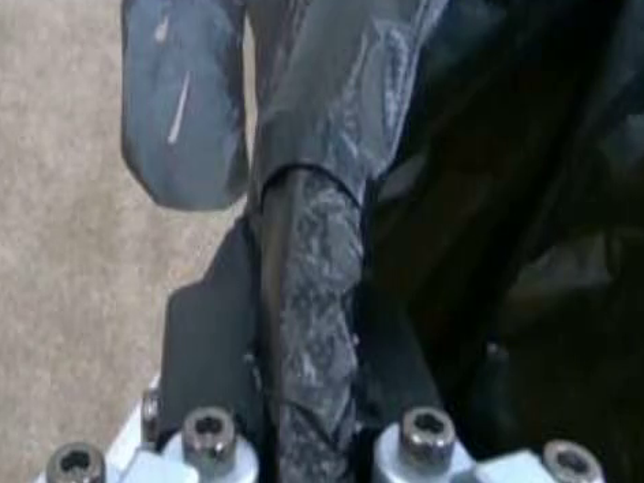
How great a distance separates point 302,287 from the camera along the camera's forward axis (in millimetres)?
100

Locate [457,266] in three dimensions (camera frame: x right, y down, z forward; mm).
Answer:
(38, 6, 199)

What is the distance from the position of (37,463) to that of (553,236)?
0.47 m

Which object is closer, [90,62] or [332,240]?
[332,240]

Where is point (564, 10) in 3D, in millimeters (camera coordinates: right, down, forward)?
(57, -41, 170)

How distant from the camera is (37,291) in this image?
602 mm

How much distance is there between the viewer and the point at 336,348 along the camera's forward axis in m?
0.10

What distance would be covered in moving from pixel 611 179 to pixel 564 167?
0.53 inches

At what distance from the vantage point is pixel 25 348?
1.856ft

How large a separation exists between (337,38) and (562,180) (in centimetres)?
10.0

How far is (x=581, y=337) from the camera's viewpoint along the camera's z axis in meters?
0.21

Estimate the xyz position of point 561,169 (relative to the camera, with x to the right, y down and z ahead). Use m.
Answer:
(0.063, -0.014, 0.191)

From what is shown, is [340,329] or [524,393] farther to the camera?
[524,393]

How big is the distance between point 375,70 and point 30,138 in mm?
658

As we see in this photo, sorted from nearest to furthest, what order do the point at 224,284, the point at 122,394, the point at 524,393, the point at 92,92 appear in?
1. the point at 224,284
2. the point at 524,393
3. the point at 122,394
4. the point at 92,92

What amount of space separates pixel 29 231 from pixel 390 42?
23.45 inches

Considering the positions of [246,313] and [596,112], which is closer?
[246,313]

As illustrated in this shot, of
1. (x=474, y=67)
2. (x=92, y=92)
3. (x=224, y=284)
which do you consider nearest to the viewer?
(x=224, y=284)

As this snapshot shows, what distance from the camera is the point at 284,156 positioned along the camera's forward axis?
0.357ft

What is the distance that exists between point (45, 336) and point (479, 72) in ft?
1.70

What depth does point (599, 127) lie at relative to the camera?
0.19 metres

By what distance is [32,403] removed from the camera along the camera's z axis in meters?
0.55

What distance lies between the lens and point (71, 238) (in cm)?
65.5
